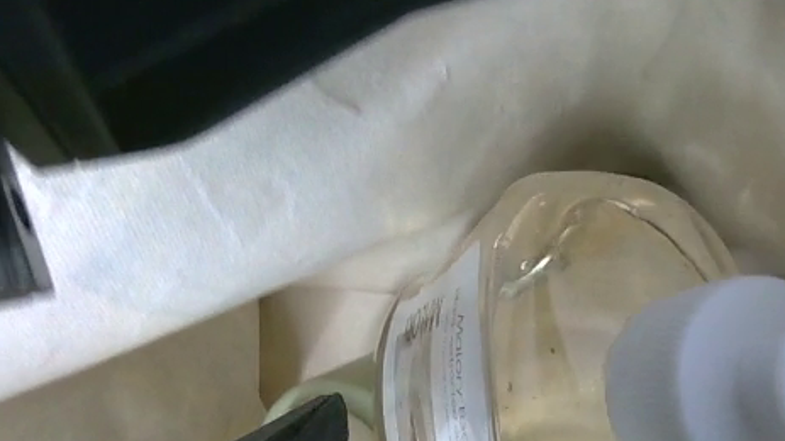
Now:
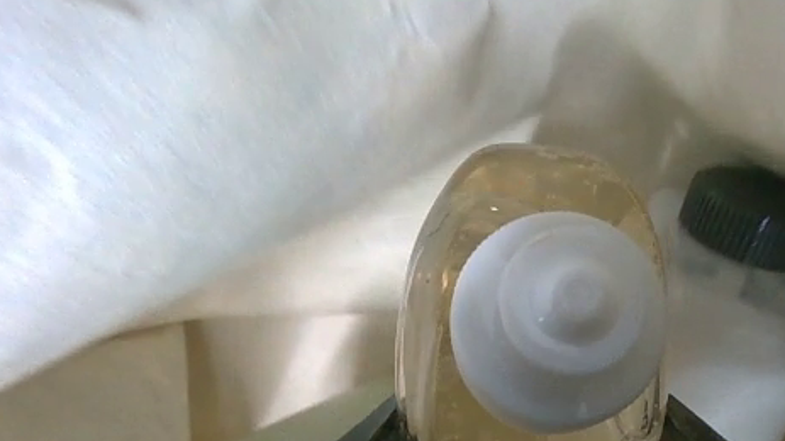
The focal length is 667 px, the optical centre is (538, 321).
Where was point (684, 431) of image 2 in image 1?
on the gripper
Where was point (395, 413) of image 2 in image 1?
on the gripper
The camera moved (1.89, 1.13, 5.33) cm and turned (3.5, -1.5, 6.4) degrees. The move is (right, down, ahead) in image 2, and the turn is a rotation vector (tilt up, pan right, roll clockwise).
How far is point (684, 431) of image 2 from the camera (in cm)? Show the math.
Same point in image 1: it moves with the camera, so can't triangulate
Depth ≈ 11.7 cm
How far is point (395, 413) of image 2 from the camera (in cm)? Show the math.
Same point in image 1: it moves with the camera, so can't triangulate
Depth ≈ 13.0 cm
